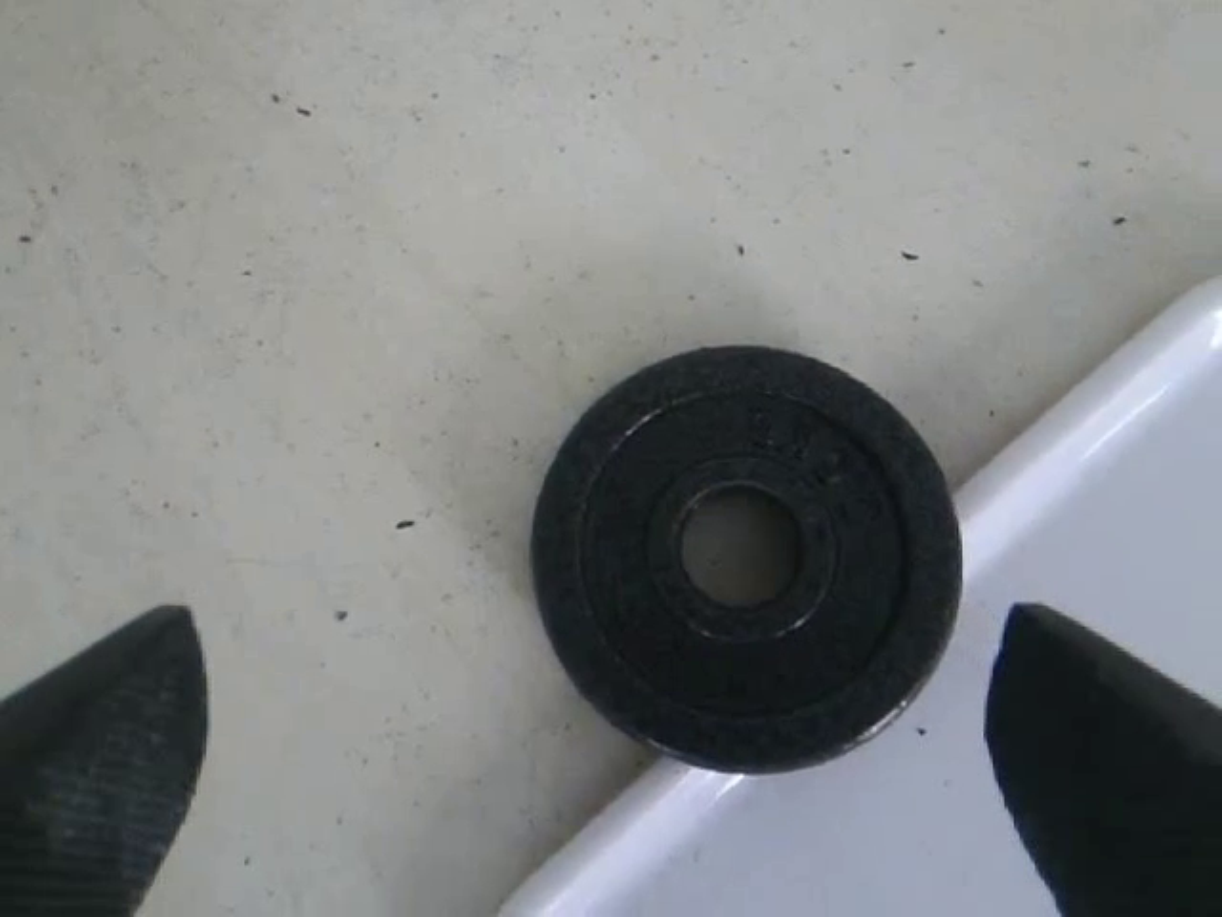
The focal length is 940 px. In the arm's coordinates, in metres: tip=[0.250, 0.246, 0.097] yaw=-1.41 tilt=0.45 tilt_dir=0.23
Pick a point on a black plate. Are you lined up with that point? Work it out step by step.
Black plate: at (631, 575)
Going straight down, the gripper lands at: (610, 603)
Gap right in the picture ≈ 0.005 m
Gap up in the picture ≈ 0.006 m
Picture right, in the arm's axes = (cos(yaw), sin(yaw)) = (cos(-1.41), sin(-1.41)) = (0.160, -0.987)
Picture up, in the arm's axes = (-sin(yaw), cos(yaw)) = (0.987, 0.160)
Move = gap right × picture right + gap up × picture up = 0.005 × (0.160, -0.987) + 0.006 × (0.987, 0.160) = (0.007, -0.004) m
New position = tip + move = (0.250, 0.246) + (0.007, -0.004) = (0.257, 0.242) m
Length of the move = √(0.007² + (-0.004)²) = 0.008 m
Lined up (within 0.02 m)? 0.008 < 0.02, so yes
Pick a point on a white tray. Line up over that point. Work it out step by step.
White tray: at (917, 824)
Going straight down, the gripper lands at: (610, 603)
Gap right in the picture ≈ 0.070 m
Gap up in the picture ≈ -0.049 m
Picture right, in the arm's axes = (cos(yaw), sin(yaw)) = (cos(-1.41), sin(-1.41)) = (0.160, -0.987)
Picture up, in the arm's axes = (-sin(yaw), cos(yaw)) = (0.987, 0.160)
Move = gap right × picture right + gap up × picture up = 0.070 × (0.160, -0.987) + (-0.049) × (0.987, 0.160) = (-0.037, -0.077) m
New position = tip + move = (0.250, 0.246) + (-0.037, -0.077) = (0.213, 0.169) m
Length of the move = √((-0.037)² + (-0.077)²) = 0.085 m
Already lined up (within 0.02 m)? 0.085 ≥ 0.02, so no
